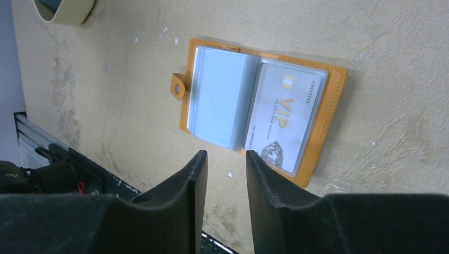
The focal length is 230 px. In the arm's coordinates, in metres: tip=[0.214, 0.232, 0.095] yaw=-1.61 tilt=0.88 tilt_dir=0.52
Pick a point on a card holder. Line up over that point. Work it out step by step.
Card holder: at (259, 96)
Where the gripper would land: (270, 135)
Error right in the picture ≈ -0.011 m
Error up in the picture ≈ 0.035 m
Picture right, in the arm's axes = (cos(yaw), sin(yaw)) = (cos(-1.61), sin(-1.61)) = (-0.039, -0.999)
Picture up, in the arm's axes = (-sin(yaw), cos(yaw)) = (0.999, -0.039)
Move = error right · picture right + error up · picture up = -0.011 · (-0.039, -0.999) + 0.035 · (0.999, -0.039) = (0.035, 0.010) m
New position = tip + move = (0.214, 0.232) + (0.035, 0.010) = (0.249, 0.242) m
Distance to move = √(0.035² + 0.010²) = 0.036 m
Lined up before moving (within 0.02 m)? 0.036 ≥ 0.02, so no
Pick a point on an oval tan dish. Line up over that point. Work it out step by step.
Oval tan dish: at (70, 14)
Where the gripper would land: (270, 135)
Error right in the picture ≈ -0.290 m
Error up in the picture ≈ 0.144 m
Picture right, in the arm's axes = (cos(yaw), sin(yaw)) = (cos(-1.61), sin(-1.61)) = (-0.039, -0.999)
Picture up, in the arm's axes = (-sin(yaw), cos(yaw)) = (0.999, -0.039)
Move = error right · picture right + error up · picture up = -0.290 · (-0.039, -0.999) + 0.144 · (0.999, -0.039) = (0.155, 0.284) m
New position = tip + move = (0.214, 0.232) + (0.155, 0.284) = (0.369, 0.516) m
Distance to move = √(0.155² + 0.284²) = 0.324 m
Lined up before moving (within 0.02 m)? 0.324 ≥ 0.02, so no
